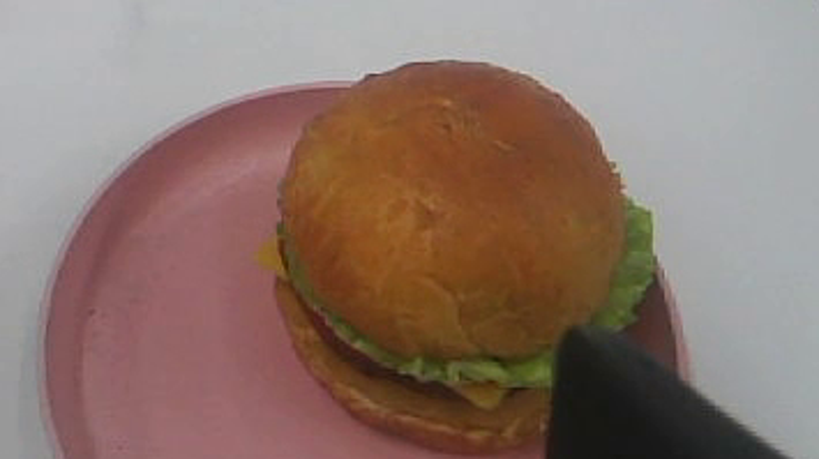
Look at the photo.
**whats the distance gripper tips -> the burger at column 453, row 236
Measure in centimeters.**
19.1 cm

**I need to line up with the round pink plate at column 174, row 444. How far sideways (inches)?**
left by 0.7 in

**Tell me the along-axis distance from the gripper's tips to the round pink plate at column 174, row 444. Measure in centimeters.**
19.5 cm

